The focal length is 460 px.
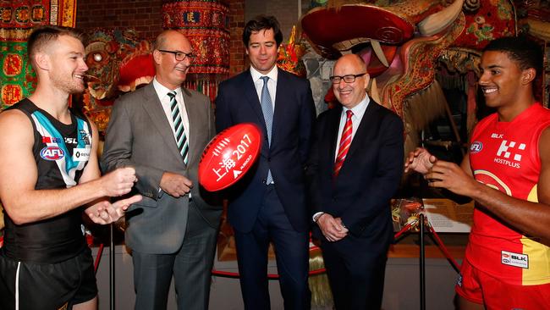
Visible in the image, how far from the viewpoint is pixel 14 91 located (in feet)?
10.5

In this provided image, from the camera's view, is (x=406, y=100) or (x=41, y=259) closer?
(x=41, y=259)

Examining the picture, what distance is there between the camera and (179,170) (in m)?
2.23

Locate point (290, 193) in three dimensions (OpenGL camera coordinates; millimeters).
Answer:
(79, -194, -2316)

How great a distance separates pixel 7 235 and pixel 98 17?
19.9 ft

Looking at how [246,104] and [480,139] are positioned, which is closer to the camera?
[480,139]

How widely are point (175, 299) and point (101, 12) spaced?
5.40 m

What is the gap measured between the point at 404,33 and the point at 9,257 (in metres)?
2.89

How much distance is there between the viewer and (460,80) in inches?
157

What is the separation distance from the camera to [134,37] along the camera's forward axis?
14.0ft

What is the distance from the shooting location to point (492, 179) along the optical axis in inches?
71.7

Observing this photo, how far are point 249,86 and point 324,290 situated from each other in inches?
63.6

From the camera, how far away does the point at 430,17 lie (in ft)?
11.5

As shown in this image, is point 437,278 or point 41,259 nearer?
point 41,259

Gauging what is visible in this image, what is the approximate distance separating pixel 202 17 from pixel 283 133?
1240 mm

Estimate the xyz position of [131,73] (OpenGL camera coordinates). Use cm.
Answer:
(-122, 70, -391)

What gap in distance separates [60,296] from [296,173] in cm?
120

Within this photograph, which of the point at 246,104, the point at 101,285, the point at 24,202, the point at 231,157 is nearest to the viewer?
the point at 24,202

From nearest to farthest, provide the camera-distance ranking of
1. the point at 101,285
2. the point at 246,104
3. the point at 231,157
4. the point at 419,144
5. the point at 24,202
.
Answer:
the point at 24,202
the point at 231,157
the point at 246,104
the point at 101,285
the point at 419,144

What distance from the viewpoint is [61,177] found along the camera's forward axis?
1779 millimetres

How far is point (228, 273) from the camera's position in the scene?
3.14 meters

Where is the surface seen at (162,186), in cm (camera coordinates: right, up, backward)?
(-52, -15, -212)

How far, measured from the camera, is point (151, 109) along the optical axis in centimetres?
224
